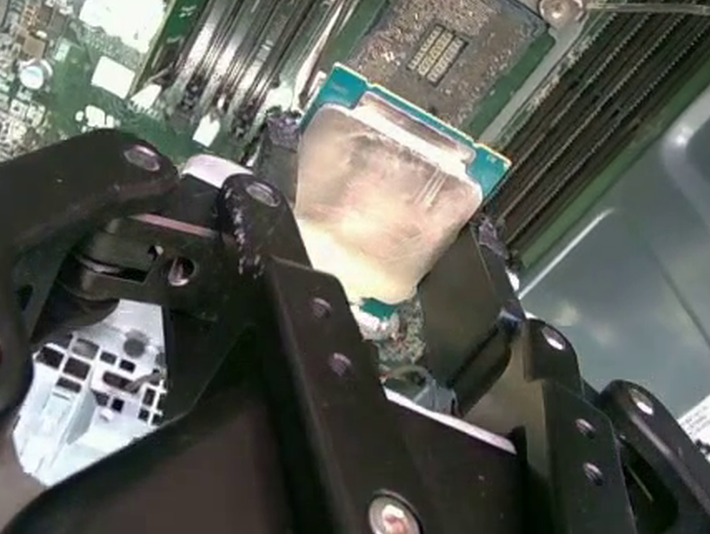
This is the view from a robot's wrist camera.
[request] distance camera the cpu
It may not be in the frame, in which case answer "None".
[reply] 14.5cm.
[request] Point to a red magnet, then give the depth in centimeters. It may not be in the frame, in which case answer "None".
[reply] None
